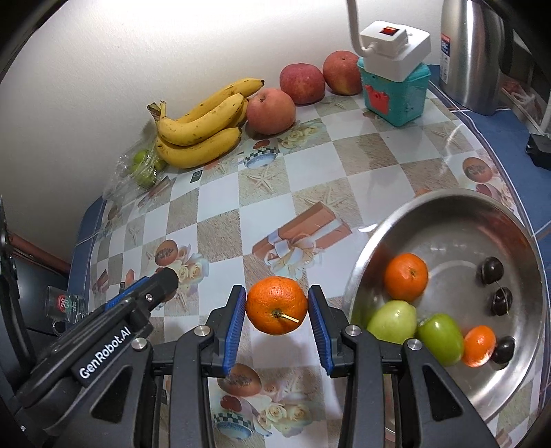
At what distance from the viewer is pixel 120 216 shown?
39.0 cm

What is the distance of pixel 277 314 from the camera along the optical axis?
11.1 cm

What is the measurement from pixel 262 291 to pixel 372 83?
274 mm

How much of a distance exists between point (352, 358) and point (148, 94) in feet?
1.690

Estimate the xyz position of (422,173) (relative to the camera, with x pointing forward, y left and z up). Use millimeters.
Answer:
(190, -169, 73)

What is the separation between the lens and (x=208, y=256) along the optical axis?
0.253 meters

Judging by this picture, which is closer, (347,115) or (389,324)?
(389,324)

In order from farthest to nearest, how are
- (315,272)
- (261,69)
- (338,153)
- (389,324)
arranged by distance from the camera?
(261,69)
(338,153)
(315,272)
(389,324)

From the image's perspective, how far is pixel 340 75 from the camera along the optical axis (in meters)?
0.244

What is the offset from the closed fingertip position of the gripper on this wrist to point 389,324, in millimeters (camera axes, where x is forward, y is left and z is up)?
(2, -85, -28)

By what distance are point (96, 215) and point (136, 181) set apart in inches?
12.02

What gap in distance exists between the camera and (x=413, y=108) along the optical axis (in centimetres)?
19.4

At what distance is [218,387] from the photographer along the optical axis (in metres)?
0.188

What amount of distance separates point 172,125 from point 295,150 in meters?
0.215

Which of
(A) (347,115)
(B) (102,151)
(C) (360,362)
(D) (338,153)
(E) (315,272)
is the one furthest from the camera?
(B) (102,151)

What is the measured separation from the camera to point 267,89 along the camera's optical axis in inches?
9.84

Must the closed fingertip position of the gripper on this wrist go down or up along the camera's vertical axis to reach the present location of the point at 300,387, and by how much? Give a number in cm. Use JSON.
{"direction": "down", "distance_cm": 10.6}

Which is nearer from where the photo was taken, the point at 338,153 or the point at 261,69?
the point at 338,153

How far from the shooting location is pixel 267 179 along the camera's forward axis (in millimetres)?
261

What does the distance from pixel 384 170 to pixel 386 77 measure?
0.360ft

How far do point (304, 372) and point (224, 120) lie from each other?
1.105ft

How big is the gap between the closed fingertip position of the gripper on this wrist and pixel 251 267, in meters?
0.101

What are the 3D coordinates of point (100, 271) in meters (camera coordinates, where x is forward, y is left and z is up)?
(0.354, 0.393, -0.078)

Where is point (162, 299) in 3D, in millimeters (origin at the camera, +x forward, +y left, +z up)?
(125, 76, -42)

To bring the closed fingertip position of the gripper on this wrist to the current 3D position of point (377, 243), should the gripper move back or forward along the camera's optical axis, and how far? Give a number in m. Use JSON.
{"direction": "forward", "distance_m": 0.028}

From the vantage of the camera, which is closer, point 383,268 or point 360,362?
point 360,362

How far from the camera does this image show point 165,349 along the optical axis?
0.221 feet
